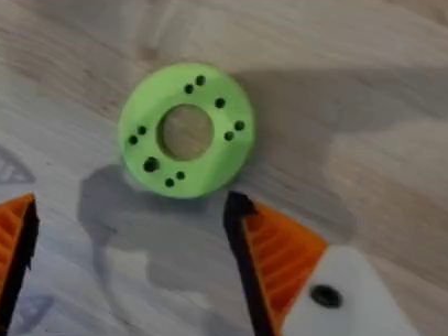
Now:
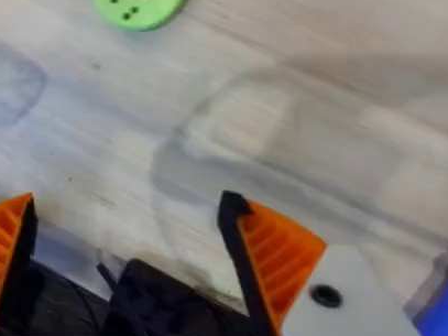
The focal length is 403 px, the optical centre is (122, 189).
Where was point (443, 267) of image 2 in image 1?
out of view
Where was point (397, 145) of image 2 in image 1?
out of view
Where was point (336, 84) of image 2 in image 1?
[445, 287]
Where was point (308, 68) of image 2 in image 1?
[408, 264]
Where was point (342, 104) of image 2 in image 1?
out of view
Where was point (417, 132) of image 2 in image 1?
out of view
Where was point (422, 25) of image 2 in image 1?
out of view
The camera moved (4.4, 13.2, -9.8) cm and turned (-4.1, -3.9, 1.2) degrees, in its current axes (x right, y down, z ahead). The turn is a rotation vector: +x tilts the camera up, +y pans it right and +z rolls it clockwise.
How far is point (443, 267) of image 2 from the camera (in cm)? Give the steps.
In image 1: out of view, so can't triangulate
Estimated depth ≈ 36.4 cm
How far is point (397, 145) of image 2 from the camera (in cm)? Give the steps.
In image 1: out of view, so can't triangulate
Estimated depth ≈ 34.9 cm
